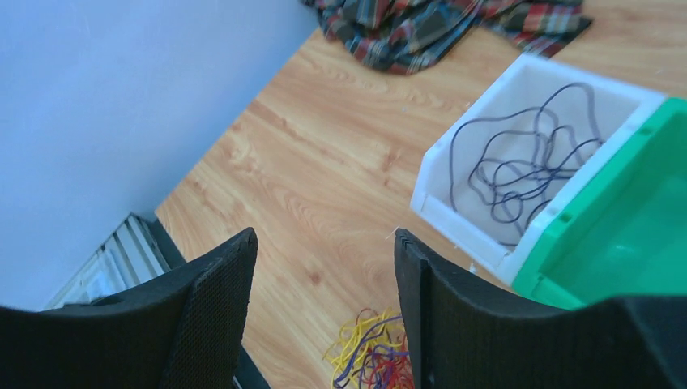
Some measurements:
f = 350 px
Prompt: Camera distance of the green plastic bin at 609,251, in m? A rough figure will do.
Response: Somewhere near 0.29 metres.

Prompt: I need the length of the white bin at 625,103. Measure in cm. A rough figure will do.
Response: It's 18 centimetres long.

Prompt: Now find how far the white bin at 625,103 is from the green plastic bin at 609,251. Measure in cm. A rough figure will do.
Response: approx 12 centimetres

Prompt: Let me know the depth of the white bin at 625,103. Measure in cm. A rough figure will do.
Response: 27 centimetres, roughly.

